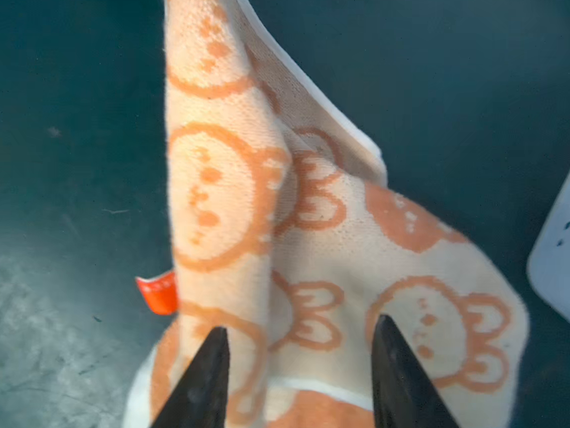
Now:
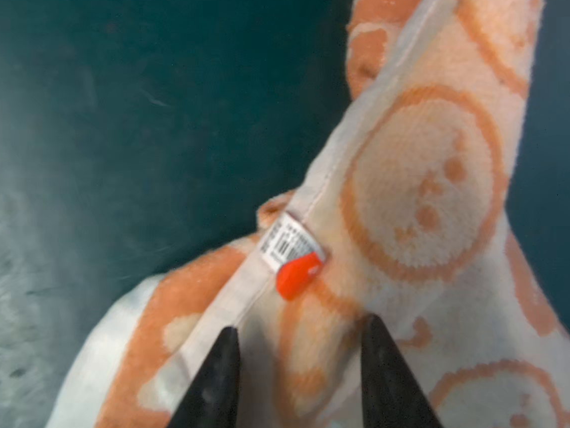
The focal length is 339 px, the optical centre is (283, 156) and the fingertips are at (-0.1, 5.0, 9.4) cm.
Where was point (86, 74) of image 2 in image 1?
[65, 217]
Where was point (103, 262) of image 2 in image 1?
[121, 332]
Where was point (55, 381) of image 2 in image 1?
[118, 424]
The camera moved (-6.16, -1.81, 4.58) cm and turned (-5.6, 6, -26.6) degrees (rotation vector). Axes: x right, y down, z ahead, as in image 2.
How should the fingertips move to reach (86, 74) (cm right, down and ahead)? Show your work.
Same point in image 1: (65, 217)
Lens distortion: small
Corrected for the turn = (65, 217) rotated by (5.6, -6, 26.6) degrees = (15, 67)
Parallax in x = 15 − 86 = -71 px
Pixels from centre = 15 − 283 = -268 px
Depth = (focal length × move right − pixels from centre × move ahead) ÷ parallax = (339 × (-6.16) − (-268) × 4.58) ÷ (-71) = (-2088.24 − (-1227.44)) ÷ (-71) = -860.8 ÷ (-71) = 12.1 cm
Right of the camera = (x − centre x) × depth ÷ focal length = (86 − 283) × 12.1 ÷ 339 = -7.0 cm
Down from the camera = (y − centre y) × depth ÷ focal length = (74 − 156) × 12.1 ÷ 339 = -2.9 cm
Offset = (right, down, depth) − fingertips = (-7.0, -2.9, 12.1) − (-0.1, 5.0, 9.4) = (-6.9, -7.9, 2.7) cm
Between the fingers? no
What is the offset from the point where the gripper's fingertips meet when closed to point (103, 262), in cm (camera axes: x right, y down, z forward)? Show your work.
Same point in image 1: (121, 332)
Lens distortion: small
Corrected for the turn = (121, 332) rotated by (5.6, -6, 26.6) degrees = (25, 203)
Parallax in x = 25 − 103 = -78 px
Pixels from centre = 25 − 283 = -258 px
Depth = (focal length × move right − pixels from centre × move ahead) ÷ parallax = (339 × (-6.16) − (-258) × 4.58) ÷ (-78) = (-2088.24 − (-1181.64)) ÷ (-78) = -906.6 ÷ (-78) = 11.6 cm
Right of the camera ≈ -6.1 cm
Down from the camera ≈ 3.4 cm
Offset = (right, down, depth) − fingertips = (-6.1, 3.4, 11.6) − (-0.1, 5.0, 9.4) = (-6.0, -1.6, 2.2) cm
Between the fingers? no
